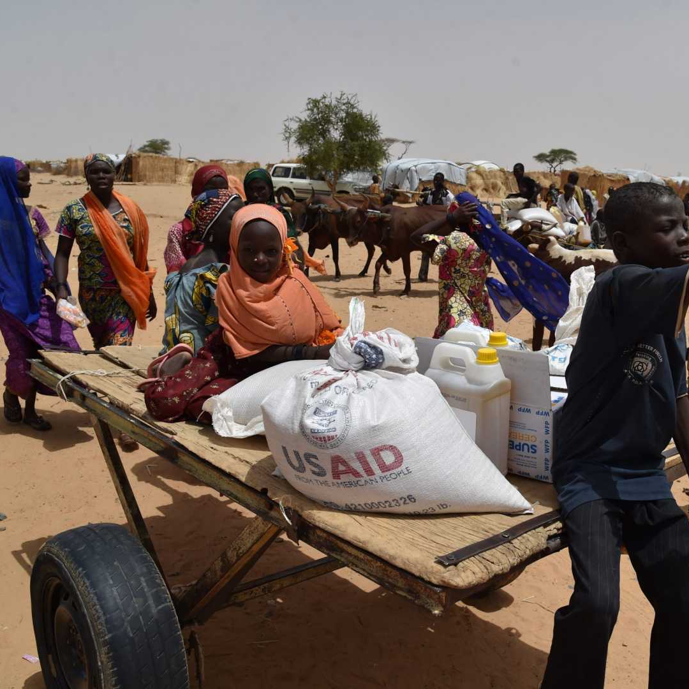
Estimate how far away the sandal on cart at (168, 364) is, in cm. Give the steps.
Edge pixels: (137, 386), (193, 351)
True span ≈ 28.5 cm
Apparent span = √((193 − 137)² + (386 − 351)²) = 66 px
Focal length ≈ 680 px
Depth = focal length × true span ÷ apparent span = 680 × 28.5 ÷ 66 = 293.6 cm
